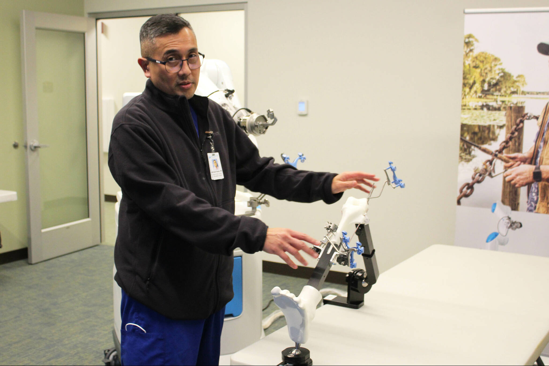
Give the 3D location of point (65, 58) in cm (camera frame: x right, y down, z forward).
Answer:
(-192, -114, 453)

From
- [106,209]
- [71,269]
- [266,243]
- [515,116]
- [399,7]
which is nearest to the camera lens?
[266,243]

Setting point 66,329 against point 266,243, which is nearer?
point 266,243

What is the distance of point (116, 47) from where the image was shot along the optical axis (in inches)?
264

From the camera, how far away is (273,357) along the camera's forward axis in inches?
45.7

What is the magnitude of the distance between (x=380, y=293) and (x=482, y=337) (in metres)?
0.39

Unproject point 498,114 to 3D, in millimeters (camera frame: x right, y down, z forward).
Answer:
(1289, -396, 2824)

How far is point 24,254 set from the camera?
14.4 feet

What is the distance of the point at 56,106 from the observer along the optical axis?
4480 millimetres

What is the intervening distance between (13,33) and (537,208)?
4215 mm

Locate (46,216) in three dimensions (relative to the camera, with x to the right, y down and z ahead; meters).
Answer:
(-2.09, 0.30, 4.49)

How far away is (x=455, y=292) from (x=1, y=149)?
12.8 ft

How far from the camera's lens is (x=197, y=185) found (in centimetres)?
142

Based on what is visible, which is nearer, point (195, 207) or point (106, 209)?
point (195, 207)

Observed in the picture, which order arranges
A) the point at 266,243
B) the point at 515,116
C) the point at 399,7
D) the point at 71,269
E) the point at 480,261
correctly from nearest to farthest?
the point at 266,243
the point at 480,261
the point at 515,116
the point at 399,7
the point at 71,269

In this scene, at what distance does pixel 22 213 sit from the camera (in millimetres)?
4387

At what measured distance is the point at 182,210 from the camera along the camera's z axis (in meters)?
1.22

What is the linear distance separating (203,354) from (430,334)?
2.33 ft

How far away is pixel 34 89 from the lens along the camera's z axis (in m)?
4.19

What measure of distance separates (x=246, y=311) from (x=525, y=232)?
1.64 metres

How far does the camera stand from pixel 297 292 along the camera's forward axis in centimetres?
360

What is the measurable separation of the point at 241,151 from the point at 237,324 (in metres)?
1.10

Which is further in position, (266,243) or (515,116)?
(515,116)
